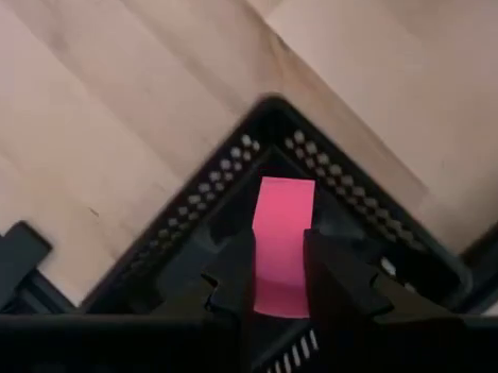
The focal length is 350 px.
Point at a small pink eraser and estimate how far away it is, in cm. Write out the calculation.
Position in the image: (284, 214)
Endpoints: (278, 316), (284, 179)
Size in the image = sqrt((284 - 278)^2 + (316 - 179)^2) = 137 px
Physical size ≈ 4.5 cm
Depth = focal length * physical size / size in the image = 350 * 4.5 / 137 = 11.5 cm
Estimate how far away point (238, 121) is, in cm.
18.4
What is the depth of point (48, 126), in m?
0.191
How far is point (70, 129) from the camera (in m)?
0.190
